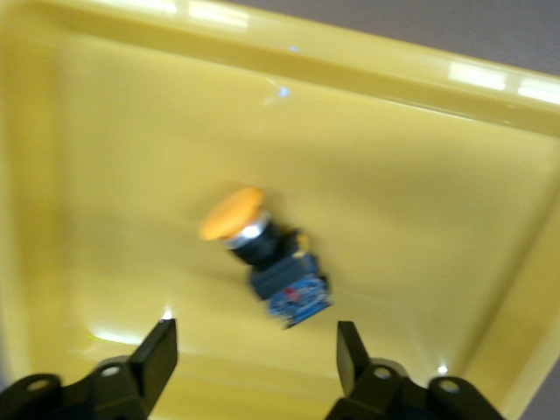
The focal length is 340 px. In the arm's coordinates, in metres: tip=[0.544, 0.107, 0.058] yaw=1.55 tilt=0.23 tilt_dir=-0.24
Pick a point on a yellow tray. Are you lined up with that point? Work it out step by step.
Yellow tray: pixel (413, 157)
Going straight down, the gripper lands at: (264, 302)
Gap right in the picture ≈ 0.082 m
Gap up in the picture ≈ 0.076 m
Picture right, in the arm's axes = (cos(yaw), sin(yaw)) = (cos(1.55), sin(1.55)) = (0.021, 1.000)
Picture up, in the arm's axes = (-sin(yaw), cos(yaw)) = (-1.000, 0.021)
Move = gap right · picture right + gap up · picture up = 0.082 · (0.021, 1.000) + 0.076 · (-1.000, 0.021) = (-0.074, 0.084) m
New position = tip + move = (0.544, 0.107) + (-0.074, 0.084) = (0.470, 0.191) m
Distance to move = √((-0.074)² + 0.084²) = 0.112 m
Lined up (within 0.02 m)? 0.112 ≥ 0.02, so no
